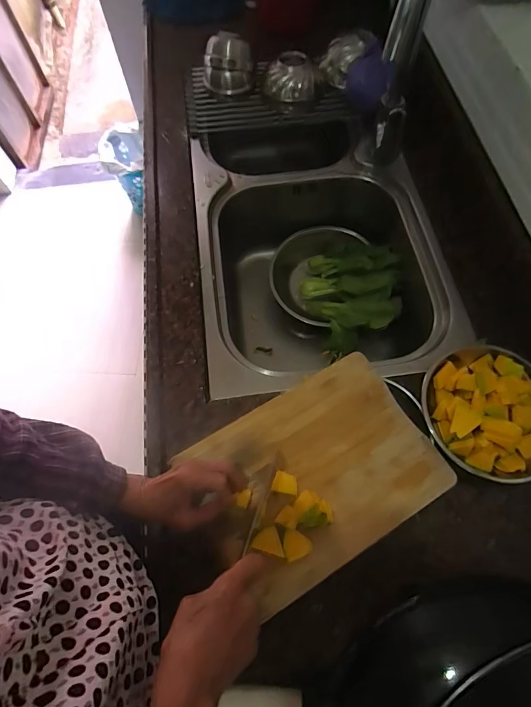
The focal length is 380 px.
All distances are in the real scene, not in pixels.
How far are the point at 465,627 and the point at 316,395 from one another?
310 mm

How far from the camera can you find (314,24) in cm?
91.8

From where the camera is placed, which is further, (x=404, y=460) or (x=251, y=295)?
(x=251, y=295)

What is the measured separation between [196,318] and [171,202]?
0.255 metres

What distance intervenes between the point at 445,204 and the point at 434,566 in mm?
566

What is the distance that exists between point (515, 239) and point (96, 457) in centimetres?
65.1

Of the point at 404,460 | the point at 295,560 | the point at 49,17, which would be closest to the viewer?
the point at 295,560

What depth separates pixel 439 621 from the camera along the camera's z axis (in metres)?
0.431

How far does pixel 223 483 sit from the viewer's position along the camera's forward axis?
43.2 cm

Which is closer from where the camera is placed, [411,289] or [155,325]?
[155,325]

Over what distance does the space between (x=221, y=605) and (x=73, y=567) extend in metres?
0.136

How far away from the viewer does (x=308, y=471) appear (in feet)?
1.627

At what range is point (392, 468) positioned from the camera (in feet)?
1.627

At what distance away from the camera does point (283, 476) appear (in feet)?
1.605

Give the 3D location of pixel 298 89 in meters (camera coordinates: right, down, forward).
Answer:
(0.065, -0.518, 0.740)

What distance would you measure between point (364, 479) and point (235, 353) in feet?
0.861

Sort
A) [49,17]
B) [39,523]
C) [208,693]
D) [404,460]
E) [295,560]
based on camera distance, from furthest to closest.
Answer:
[49,17] → [404,460] → [295,560] → [39,523] → [208,693]

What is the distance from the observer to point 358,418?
52.2cm

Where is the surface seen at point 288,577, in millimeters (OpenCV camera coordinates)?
(27, 261, 440)

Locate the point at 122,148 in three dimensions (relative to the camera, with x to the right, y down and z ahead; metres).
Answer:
(-0.528, -0.757, 1.389)

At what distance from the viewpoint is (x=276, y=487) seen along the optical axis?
48.2 cm

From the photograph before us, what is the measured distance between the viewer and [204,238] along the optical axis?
0.673 meters
